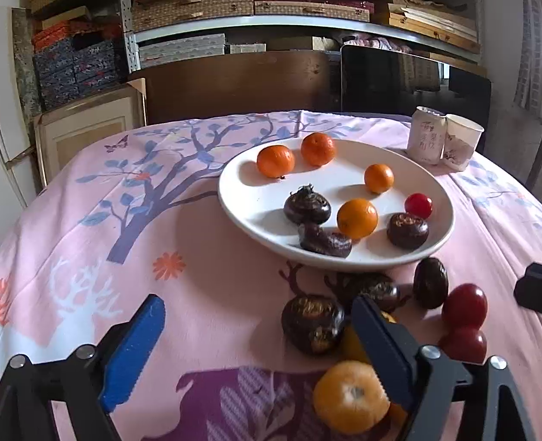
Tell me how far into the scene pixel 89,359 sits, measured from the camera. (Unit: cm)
Maybe 5.9 cm.

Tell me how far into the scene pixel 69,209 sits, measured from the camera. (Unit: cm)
Maybe 28.5 cm.

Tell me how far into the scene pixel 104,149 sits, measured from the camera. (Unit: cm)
Maybe 47.6 cm.

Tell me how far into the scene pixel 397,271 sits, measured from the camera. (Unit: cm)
Maybe 21.2 cm.

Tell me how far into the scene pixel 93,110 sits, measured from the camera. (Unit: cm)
Maybe 92.9 cm.

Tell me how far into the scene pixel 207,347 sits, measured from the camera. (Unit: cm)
Maybe 16.2 cm.

